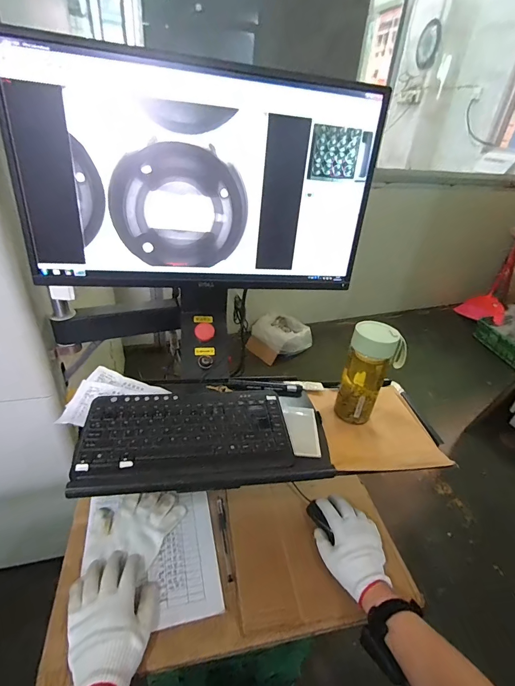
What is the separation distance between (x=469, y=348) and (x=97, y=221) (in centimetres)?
236.1

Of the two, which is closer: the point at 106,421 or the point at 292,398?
the point at 106,421

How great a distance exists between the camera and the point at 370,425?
2.092 ft

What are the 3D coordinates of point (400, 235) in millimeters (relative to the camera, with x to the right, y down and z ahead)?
(960, -721, 2350)

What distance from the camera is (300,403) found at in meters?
0.647

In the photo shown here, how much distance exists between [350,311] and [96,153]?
84.48 inches

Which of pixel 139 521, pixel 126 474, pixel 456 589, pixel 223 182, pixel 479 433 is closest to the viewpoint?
pixel 126 474

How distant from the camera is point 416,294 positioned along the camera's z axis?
2.490m

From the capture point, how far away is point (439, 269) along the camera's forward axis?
8.140 feet

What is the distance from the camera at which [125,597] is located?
498mm

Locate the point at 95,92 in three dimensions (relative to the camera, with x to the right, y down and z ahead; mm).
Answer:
(-220, -342, 476)

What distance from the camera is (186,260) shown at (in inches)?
23.45

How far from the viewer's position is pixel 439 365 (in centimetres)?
217.2

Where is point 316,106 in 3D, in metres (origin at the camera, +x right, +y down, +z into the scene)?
(0.090, -0.357, 0.529)

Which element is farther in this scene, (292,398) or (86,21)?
(86,21)

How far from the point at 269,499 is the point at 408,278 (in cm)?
219.0

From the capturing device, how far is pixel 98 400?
592mm

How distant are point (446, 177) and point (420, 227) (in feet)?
1.046

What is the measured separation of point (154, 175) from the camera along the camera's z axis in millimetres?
526

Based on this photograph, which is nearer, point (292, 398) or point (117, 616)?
point (117, 616)

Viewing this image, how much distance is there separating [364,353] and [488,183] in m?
2.403

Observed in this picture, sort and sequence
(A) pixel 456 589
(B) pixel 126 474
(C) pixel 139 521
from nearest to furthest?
(B) pixel 126 474 → (C) pixel 139 521 → (A) pixel 456 589

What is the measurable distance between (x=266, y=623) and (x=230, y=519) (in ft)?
0.544
